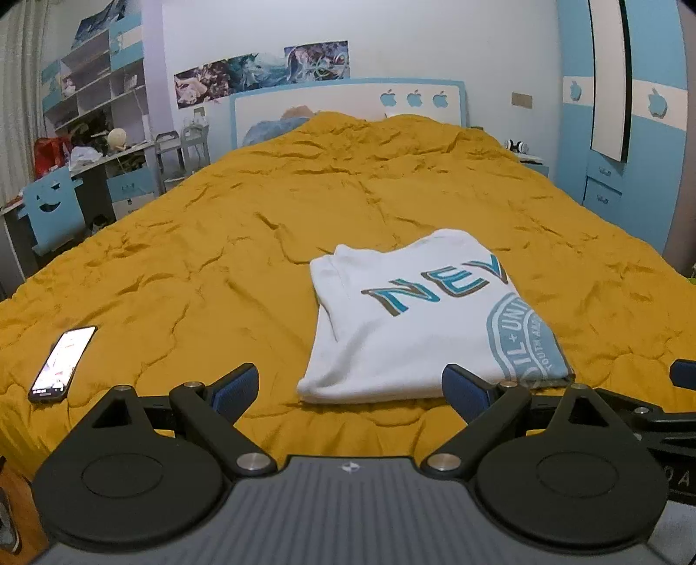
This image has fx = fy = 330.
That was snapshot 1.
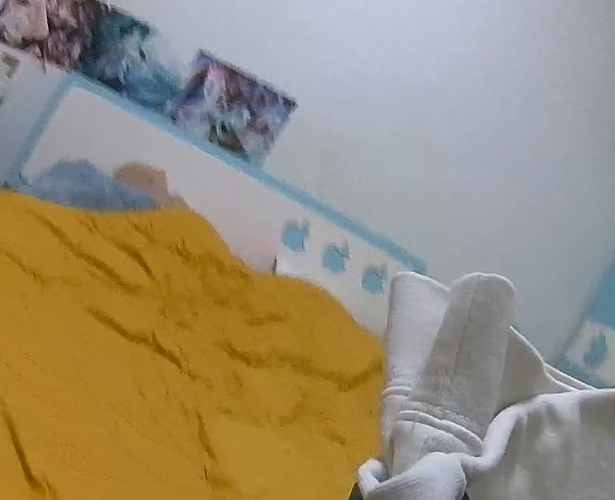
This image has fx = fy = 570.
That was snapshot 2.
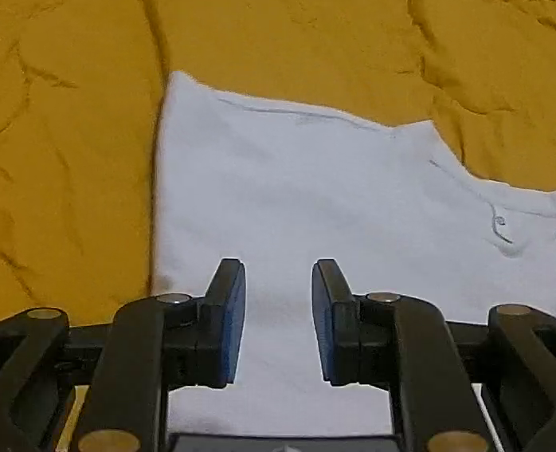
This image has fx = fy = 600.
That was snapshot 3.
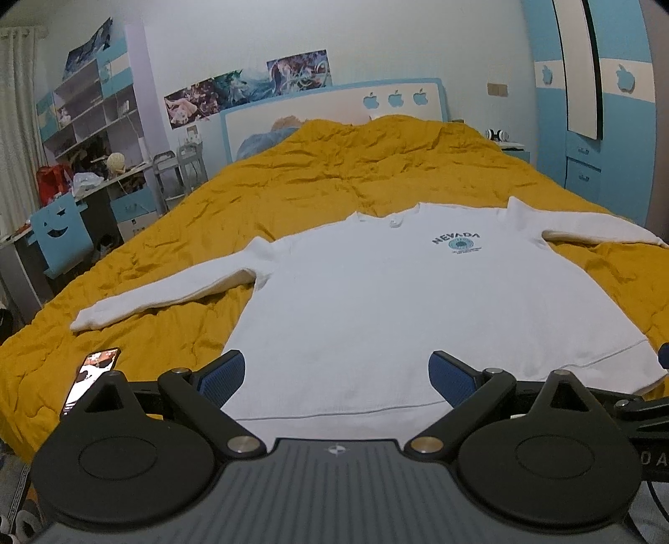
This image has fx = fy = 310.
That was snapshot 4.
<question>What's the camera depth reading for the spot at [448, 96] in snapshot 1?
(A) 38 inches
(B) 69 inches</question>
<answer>B</answer>
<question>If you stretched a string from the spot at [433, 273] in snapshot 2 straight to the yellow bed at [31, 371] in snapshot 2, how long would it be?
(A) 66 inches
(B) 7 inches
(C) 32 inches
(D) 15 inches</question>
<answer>A</answer>
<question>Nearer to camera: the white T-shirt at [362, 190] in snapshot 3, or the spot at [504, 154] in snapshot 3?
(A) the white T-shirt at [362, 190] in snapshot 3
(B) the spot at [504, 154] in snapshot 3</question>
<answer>A</answer>
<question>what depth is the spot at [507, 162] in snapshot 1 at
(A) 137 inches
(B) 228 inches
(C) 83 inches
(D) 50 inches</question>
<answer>D</answer>
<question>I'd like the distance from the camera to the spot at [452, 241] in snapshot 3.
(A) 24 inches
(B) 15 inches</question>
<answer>B</answer>
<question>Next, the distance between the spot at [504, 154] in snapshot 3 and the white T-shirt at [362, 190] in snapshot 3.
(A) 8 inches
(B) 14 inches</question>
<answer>A</answer>
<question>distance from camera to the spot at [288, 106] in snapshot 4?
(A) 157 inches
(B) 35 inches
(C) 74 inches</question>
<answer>C</answer>
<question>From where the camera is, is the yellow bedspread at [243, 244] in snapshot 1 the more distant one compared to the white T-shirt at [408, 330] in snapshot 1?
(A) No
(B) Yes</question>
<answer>B</answer>
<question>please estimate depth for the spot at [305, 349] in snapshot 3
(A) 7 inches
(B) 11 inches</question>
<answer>B</answer>
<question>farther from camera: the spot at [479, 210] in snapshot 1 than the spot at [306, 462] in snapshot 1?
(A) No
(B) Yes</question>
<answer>B</answer>
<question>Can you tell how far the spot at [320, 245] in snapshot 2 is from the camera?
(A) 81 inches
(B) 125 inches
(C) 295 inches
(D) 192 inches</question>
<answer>A</answer>
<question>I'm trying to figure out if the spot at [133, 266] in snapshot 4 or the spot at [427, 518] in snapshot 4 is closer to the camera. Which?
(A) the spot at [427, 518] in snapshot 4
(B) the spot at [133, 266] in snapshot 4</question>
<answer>A</answer>
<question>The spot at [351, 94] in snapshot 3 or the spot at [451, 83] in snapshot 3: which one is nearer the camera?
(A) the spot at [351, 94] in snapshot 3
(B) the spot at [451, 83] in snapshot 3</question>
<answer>A</answer>
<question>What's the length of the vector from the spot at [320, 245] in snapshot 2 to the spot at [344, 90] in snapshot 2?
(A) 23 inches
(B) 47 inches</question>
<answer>A</answer>
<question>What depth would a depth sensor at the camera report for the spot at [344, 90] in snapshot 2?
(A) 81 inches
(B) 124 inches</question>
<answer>A</answer>
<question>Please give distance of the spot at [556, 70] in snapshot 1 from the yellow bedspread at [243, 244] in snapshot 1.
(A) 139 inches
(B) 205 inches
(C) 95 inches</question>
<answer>C</answer>
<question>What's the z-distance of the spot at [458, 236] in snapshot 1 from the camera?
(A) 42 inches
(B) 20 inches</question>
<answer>B</answer>
